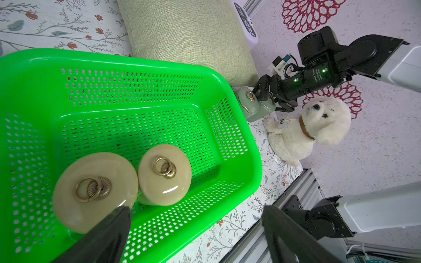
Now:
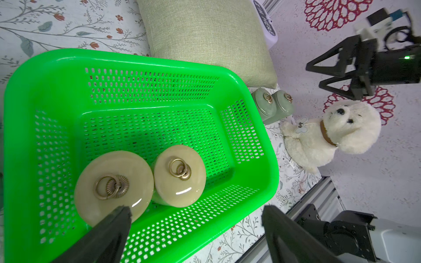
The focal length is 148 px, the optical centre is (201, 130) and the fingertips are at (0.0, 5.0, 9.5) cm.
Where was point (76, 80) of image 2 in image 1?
[52, 81]
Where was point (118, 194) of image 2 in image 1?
[100, 196]
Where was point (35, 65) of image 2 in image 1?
[4, 66]
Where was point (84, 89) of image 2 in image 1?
[62, 90]
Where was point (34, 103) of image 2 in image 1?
[4, 106]
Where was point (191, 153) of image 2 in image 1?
[177, 152]
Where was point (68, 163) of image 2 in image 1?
[46, 168]
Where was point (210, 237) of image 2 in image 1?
[196, 233]
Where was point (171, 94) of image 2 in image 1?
[155, 94]
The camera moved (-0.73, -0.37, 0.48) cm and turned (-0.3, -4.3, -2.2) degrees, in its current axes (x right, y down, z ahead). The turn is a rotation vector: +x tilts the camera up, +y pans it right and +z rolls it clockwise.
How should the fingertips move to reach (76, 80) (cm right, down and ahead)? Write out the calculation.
Match in image 1: (52, 81)
Lens distortion: small
With the camera's turn undone = (52, 81) rotated by (0.3, 4.3, 2.2) degrees = (74, 78)
Shift in x = 74 - 76 = -2 px, too small to triangulate
Depth ≈ 20.4 cm
Right of the camera ≈ -17.1 cm
Down from the camera ≈ -6.4 cm
Offset = (right, down, depth) - fingertips = (-17.1, -6.4, 20.4) - (0.0, 5.0, 9.5) = (-17.1, -11.4, 10.9) cm
Between the fingers? no
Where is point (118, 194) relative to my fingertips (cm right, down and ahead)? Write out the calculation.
Match in image 1: (100, 196)
Lens distortion: small
With the camera's turn undone = (100, 196) rotated by (0.3, 4.3, 2.2) degrees = (113, 188)
Shift in y = 188 - 194 = -6 px, too small to triangulate
Depth ≈ 15.3 cm
Right of the camera ≈ -8.5 cm
Down from the camera ≈ 6.3 cm
Offset = (right, down, depth) - fingertips = (-8.5, 6.3, 15.3) - (0.0, 5.0, 9.5) = (-8.5, 1.3, 5.8) cm
Between the fingers? no
